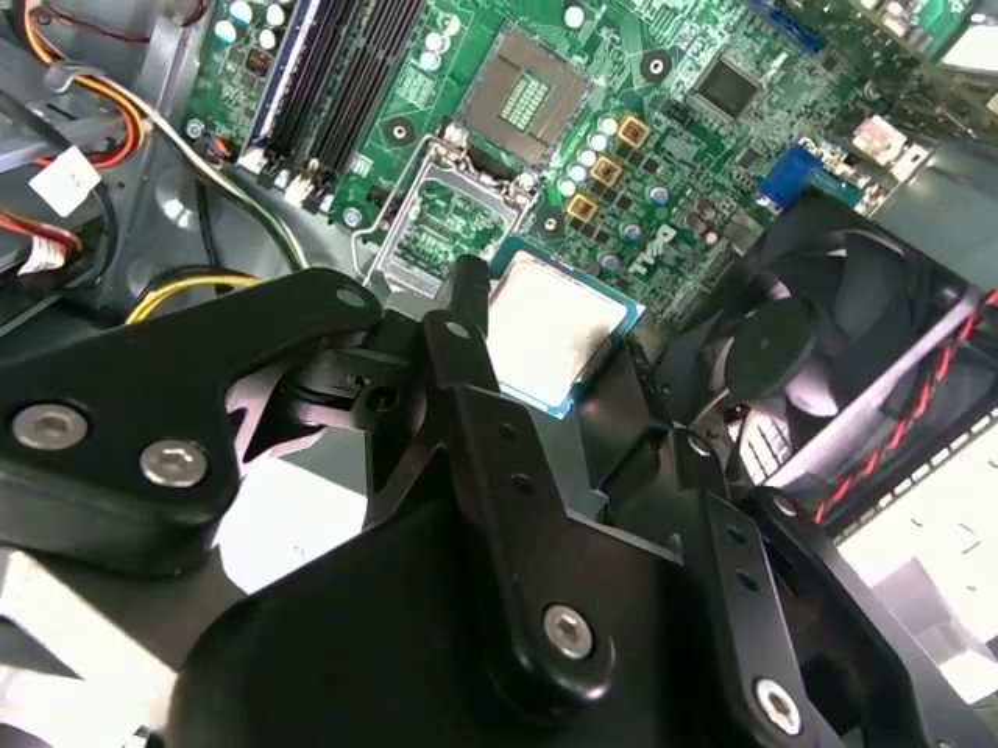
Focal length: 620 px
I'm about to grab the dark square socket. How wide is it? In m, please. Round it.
0.04 m
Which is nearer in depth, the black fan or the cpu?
The cpu
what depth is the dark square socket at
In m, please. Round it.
0.25 m
